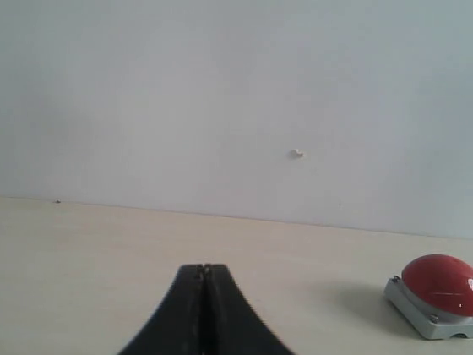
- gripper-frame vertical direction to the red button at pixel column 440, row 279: down
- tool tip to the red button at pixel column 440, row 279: 43.7 centimetres
